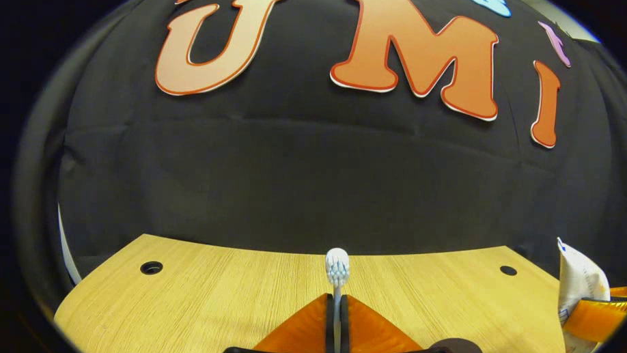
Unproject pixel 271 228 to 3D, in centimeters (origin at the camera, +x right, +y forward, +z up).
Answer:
(-10.2, 49.8, -13.8)

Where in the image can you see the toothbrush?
[337,270]

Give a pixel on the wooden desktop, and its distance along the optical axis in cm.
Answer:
[207,291], 33.2 cm

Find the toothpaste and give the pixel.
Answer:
(576, 278)

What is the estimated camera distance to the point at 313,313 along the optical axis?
10.6 centimetres

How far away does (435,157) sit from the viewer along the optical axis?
0.451m

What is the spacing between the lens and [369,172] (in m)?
0.476

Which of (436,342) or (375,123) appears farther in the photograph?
(375,123)

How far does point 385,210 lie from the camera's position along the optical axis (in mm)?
492

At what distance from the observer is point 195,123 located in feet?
1.409

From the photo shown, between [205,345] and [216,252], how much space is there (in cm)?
31.3

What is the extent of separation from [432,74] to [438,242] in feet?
1.668

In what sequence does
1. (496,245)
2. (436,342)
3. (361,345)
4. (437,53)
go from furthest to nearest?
(496,245), (437,53), (436,342), (361,345)

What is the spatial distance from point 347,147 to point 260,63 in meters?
0.288

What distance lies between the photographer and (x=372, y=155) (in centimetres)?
46.6

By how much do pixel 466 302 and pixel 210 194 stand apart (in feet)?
2.060

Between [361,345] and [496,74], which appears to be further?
[496,74]

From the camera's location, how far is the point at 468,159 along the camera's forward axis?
455 millimetres

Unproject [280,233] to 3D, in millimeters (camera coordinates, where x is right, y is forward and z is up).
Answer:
(-82, 502, -152)

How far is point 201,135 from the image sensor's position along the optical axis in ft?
1.435
